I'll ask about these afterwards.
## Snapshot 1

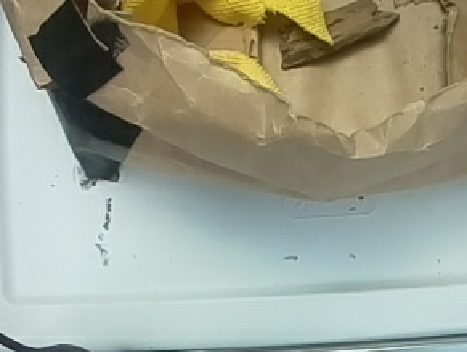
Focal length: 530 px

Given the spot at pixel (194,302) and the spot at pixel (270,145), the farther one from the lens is the spot at pixel (194,302).
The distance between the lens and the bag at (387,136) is six inches.
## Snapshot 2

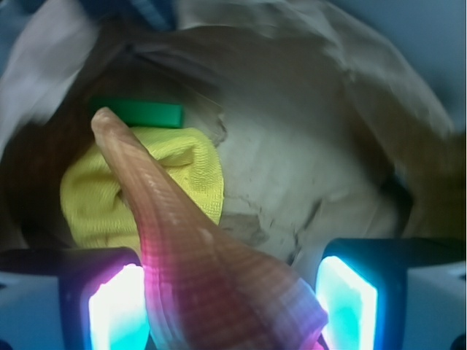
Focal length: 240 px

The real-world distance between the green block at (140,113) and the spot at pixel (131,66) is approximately two inches.
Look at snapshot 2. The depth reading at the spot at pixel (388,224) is eight inches.
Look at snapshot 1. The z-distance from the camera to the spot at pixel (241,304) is eleven inches.
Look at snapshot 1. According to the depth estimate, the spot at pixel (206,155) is seven inches from the camera.
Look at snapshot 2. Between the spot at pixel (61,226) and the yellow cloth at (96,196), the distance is two inches.
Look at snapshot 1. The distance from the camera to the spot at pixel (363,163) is six inches.
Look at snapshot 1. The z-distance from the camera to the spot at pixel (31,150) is twelve inches.
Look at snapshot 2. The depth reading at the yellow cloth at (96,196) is six inches.
